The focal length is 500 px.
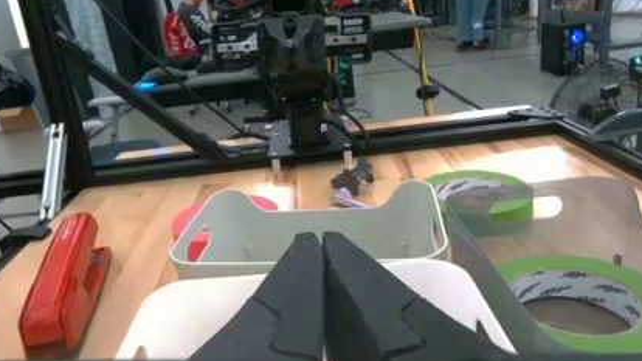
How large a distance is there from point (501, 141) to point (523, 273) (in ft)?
1.33

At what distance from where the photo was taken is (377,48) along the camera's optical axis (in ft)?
4.01

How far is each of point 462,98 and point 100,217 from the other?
11.962ft

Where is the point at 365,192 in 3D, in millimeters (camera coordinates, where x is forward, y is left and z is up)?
(635, -53, -15)

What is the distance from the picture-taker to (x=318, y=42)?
554 millimetres

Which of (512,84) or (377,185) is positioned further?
(512,84)

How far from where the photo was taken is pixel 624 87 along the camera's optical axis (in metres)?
2.63

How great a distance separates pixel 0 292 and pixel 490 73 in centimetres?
464.8

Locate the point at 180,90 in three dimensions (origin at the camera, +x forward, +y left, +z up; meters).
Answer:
(1.209, 0.347, 0.222)

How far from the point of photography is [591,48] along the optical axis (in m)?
4.32

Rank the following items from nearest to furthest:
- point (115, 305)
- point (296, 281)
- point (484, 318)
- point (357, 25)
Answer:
point (296, 281)
point (484, 318)
point (115, 305)
point (357, 25)

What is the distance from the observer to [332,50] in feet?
1.92

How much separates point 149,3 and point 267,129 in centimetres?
405.3

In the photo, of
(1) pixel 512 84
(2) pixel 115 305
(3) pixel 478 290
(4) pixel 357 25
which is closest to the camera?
(3) pixel 478 290

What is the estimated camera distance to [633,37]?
4.47 metres

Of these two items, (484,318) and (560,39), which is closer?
(484,318)

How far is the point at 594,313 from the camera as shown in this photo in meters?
0.38

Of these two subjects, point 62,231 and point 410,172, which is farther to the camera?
point 410,172

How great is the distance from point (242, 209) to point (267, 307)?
0.40m

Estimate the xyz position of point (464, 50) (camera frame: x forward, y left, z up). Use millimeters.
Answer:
(5508, -1518, 1397)

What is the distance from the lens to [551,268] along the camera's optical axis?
15.47 inches

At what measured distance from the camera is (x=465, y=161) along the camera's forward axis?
2.299 feet

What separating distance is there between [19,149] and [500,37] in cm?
478.4
